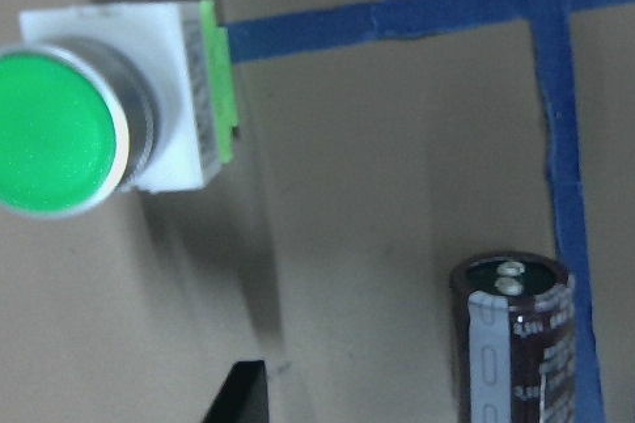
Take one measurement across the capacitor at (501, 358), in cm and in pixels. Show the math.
Real span ≈ 2.8 cm
Edge pixels: (456, 358), (574, 358)
Apparent span = 574 − 456 = 118 px
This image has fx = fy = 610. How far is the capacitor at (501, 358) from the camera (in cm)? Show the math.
Distance = focal length × real span / apparent span = 610 × 2.8 / 118 = 14.5 cm
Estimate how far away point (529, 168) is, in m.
0.16
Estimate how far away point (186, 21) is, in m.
0.12
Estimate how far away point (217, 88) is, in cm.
13.4
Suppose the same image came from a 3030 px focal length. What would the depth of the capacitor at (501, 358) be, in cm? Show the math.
Distance = focal length × real span / apparent span = 3030 × 2.8 / 118 = 71.9 cm
